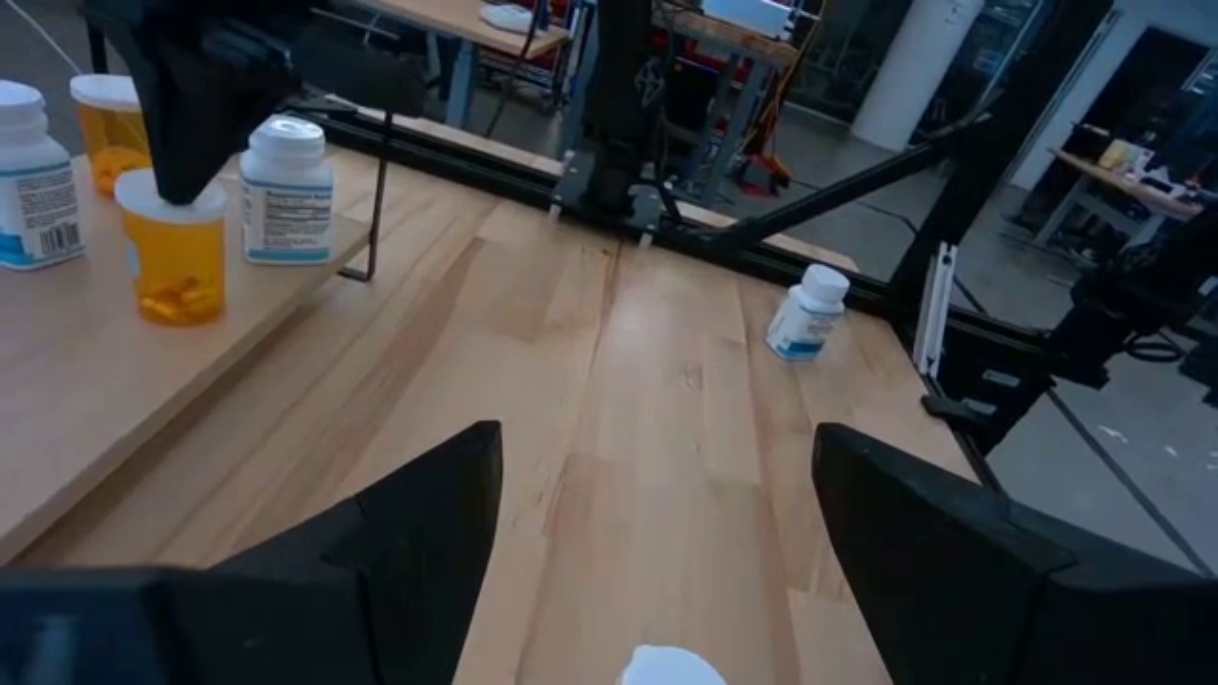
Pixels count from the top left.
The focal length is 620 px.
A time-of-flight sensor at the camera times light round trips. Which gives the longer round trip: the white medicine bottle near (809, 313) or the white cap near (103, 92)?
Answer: the white medicine bottle
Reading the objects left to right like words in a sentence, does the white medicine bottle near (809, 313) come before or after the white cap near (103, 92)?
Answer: after
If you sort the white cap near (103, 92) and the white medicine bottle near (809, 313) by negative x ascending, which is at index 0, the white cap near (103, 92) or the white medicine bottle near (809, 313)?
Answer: the white medicine bottle
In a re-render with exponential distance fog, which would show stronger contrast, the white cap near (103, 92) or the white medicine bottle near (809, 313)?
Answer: the white cap
